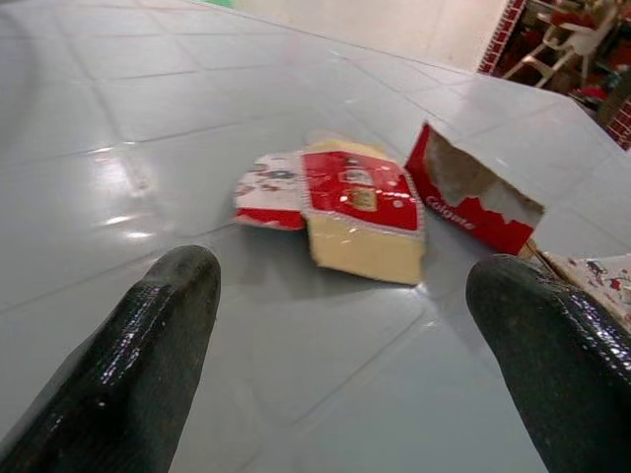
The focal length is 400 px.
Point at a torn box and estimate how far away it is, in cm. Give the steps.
Location: (474, 197)
Edges: (412, 153), (528, 238)
Span in pixels = √((528 - 412)² + (238 - 153)²) = 144 px
Physical span ≈ 10.0 cm
Distance = focal length × physical span / span in pixels = 400 × 10.0 / 144 = 27.8 cm
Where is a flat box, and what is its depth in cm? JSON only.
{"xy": [351, 201], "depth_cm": 23.9}
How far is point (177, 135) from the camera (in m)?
0.291
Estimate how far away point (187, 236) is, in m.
0.212
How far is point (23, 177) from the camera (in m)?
0.220
